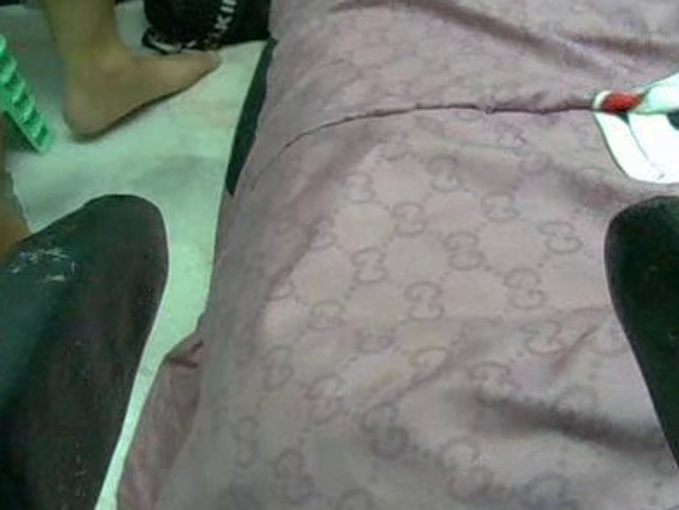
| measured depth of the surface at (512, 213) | 9.8 inches |
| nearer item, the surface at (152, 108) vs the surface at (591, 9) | the surface at (591, 9) |
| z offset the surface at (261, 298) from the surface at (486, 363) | 2.2 inches |
